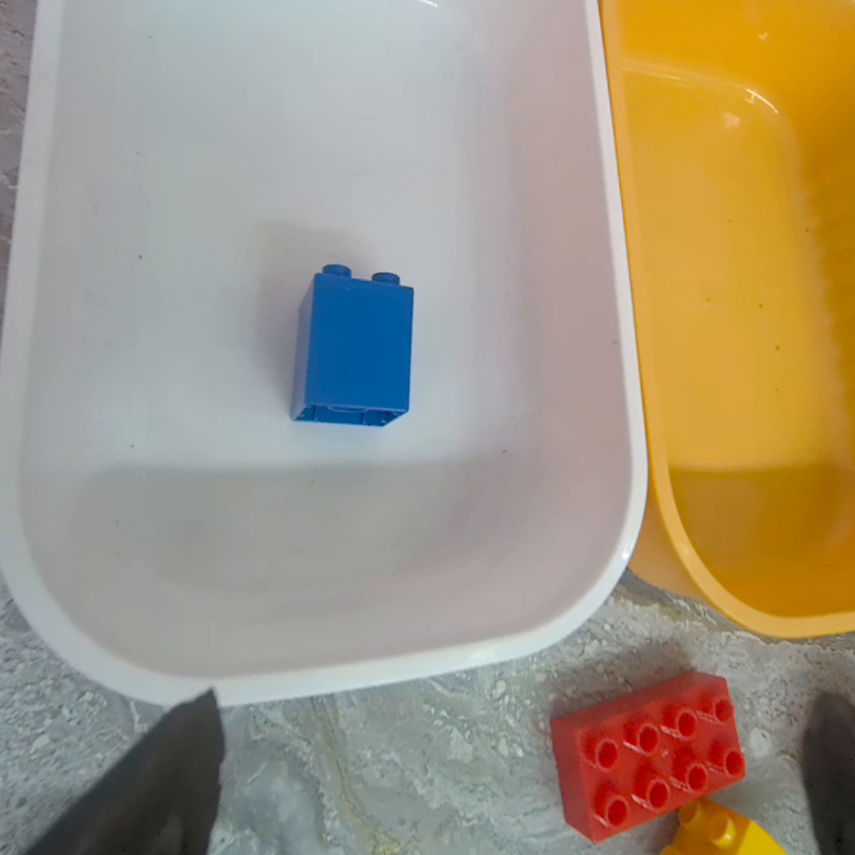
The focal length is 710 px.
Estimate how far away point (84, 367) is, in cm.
20.9
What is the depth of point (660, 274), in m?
0.310
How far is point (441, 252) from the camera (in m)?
0.273
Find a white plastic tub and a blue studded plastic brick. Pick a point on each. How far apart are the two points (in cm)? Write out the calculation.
White plastic tub: at (321, 65), depth ~ 26.9 cm
Blue studded plastic brick: at (355, 325), depth ~ 21.9 cm
Gap in the image plane ~ 9.5 cm
Depth gap = 26.9 - 21.9 = 5.0 cm
Straight-line distance = sqrt(gap in the image plane**2 + depth gap**2) = sqrt(9.5**2 + 5.0**2) = 10.7 cm
